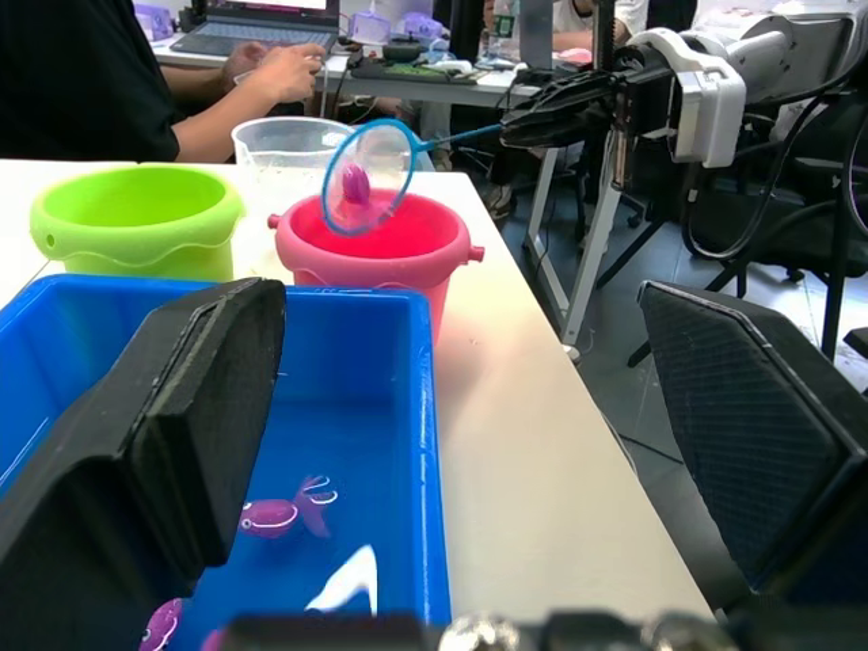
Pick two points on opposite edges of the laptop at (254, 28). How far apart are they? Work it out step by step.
Actual size: about 33.6 cm
Opposite edges: (197, 28), (338, 28)
Size in the image = 338 - 197 = 141 px
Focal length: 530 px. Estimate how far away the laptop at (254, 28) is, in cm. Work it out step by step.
Distance from the camera = focal length * actual size / size in the image = 530 * 33.6 / 141 = 126.3 cm
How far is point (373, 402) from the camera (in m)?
0.295
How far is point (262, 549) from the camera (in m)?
0.211
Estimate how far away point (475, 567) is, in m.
0.229
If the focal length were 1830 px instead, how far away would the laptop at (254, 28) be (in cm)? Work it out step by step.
Distance from the camera = focal length * actual size / size in the image = 1830 * 33.6 / 141 = 436.1 cm
